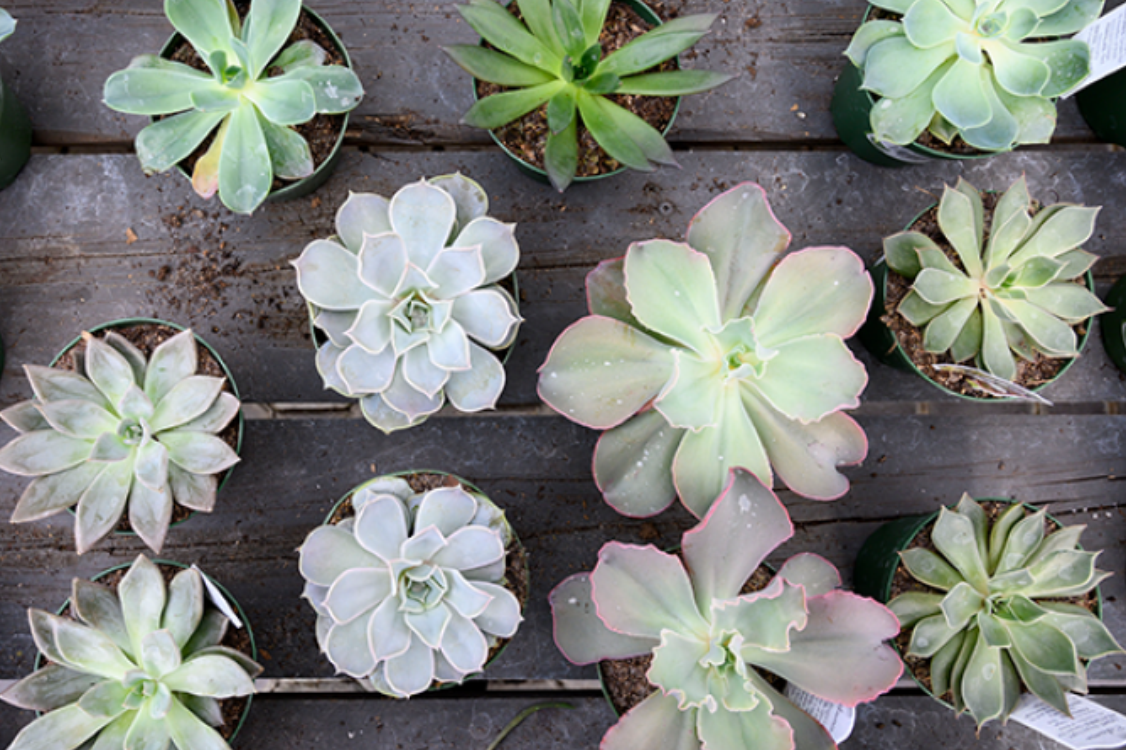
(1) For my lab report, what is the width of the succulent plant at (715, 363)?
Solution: roughly 6.2 in
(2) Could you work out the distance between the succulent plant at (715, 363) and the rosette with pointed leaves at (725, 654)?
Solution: roughly 5.4 in
